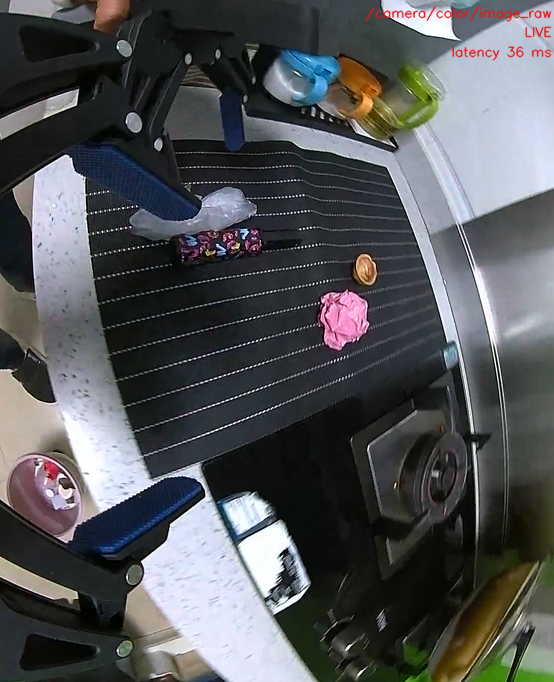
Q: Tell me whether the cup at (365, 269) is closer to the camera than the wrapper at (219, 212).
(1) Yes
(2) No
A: 2
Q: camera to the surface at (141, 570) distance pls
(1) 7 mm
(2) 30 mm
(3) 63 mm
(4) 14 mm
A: 3
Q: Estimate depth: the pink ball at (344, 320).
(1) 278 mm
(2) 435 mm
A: 1
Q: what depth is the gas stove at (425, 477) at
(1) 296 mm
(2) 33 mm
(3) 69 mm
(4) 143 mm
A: 1
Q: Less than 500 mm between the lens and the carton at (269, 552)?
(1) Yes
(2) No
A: 1
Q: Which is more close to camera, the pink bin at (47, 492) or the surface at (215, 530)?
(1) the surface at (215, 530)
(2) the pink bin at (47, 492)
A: 1
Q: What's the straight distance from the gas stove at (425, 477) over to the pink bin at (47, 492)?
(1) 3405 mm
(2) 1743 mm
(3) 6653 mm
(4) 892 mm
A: 4
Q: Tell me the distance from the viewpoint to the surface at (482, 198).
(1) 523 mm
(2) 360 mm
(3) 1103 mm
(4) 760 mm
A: 2
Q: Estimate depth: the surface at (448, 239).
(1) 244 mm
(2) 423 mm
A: 2
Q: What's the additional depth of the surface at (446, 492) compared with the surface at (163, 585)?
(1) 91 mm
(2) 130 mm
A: 2
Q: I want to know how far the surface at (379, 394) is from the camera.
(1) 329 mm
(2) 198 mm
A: 1
